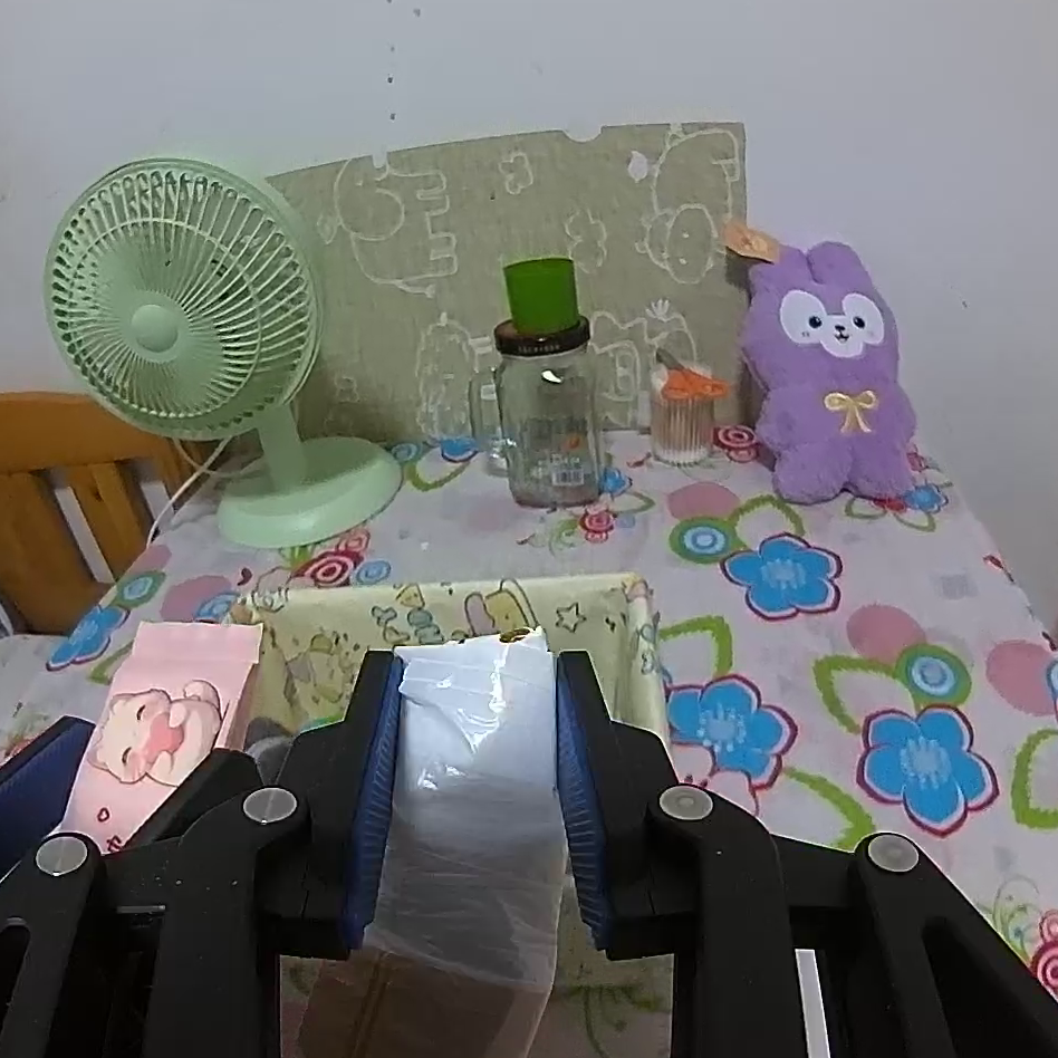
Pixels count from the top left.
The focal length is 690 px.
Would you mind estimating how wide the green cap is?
About 4.8cm
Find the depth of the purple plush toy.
About 46.6cm
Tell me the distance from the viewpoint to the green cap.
About 46.1cm
